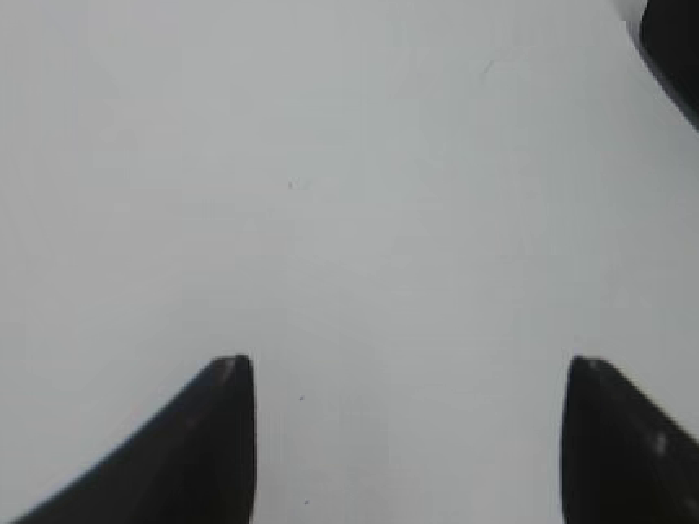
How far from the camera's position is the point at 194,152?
1.667 ft

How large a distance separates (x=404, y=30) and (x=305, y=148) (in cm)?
14.3

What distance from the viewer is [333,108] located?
529 mm

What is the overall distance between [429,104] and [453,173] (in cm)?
6.6

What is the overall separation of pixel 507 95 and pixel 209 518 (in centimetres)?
46.8

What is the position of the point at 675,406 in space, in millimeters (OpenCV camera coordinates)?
(155, 68, 381)

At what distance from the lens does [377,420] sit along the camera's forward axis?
15.18 inches

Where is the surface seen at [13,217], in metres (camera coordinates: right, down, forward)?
(-0.195, -0.027, 0.481)

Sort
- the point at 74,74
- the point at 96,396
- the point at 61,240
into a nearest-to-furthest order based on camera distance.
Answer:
the point at 96,396
the point at 61,240
the point at 74,74

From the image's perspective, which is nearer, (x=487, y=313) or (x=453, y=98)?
(x=487, y=313)

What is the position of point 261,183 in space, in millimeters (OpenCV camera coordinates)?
(-53, -48, 488)

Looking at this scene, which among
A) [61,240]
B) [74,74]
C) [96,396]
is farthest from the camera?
[74,74]

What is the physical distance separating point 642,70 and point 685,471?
505mm

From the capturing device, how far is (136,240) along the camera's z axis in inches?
18.28

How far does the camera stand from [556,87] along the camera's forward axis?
1.741ft

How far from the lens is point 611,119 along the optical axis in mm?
508

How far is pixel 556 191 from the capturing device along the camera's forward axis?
1.546 feet

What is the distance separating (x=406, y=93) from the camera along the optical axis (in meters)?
0.534

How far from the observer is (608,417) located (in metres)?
0.098

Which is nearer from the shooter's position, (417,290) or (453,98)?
(417,290)

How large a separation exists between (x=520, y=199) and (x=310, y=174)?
0.128 meters

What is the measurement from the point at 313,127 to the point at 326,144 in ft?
0.057
